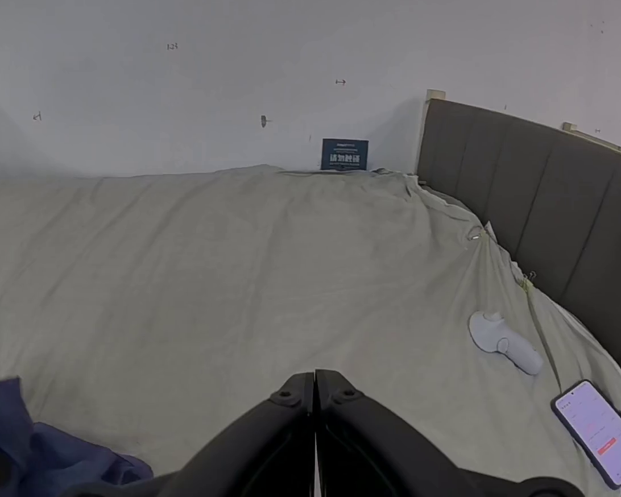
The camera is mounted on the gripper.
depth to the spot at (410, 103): 111.3 cm
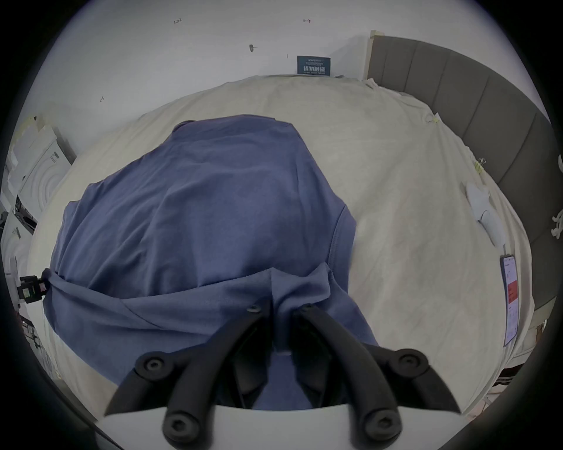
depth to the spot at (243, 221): 14.3 cm
